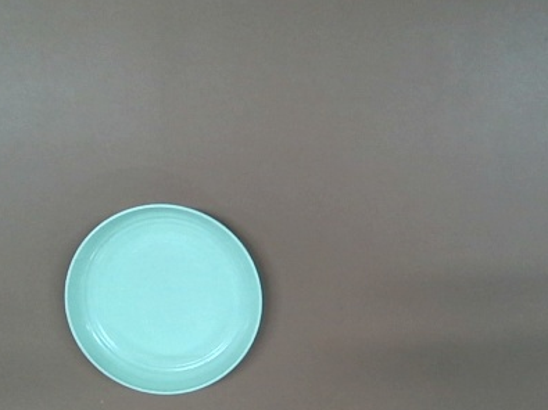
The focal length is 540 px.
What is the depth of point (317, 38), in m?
0.515
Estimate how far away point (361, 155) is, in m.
0.536
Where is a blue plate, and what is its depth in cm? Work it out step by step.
Location: (163, 284)
Edges: (65, 299), (261, 299)
Size in the image = 261 - 65 = 196 px
Physical size: about 19.8 cm
Depth = focal length * physical size / size in the image = 540 * 19.8 / 196 = 54.6 cm
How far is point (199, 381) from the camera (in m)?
0.563
